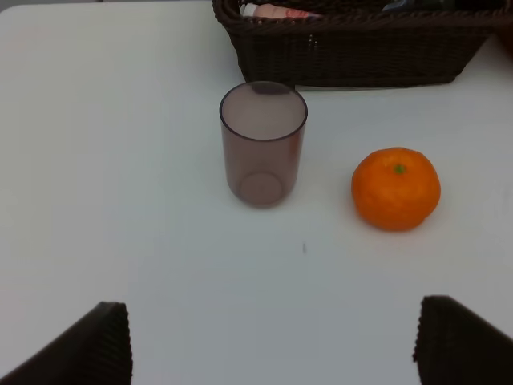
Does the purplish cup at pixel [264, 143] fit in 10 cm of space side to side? yes
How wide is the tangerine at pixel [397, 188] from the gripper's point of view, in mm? 73 mm
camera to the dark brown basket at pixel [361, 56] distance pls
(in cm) 49.6 cm
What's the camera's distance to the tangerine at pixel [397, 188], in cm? 40.1 cm
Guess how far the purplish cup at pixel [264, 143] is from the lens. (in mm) 369 mm
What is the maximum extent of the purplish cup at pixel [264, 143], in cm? 11.1 cm
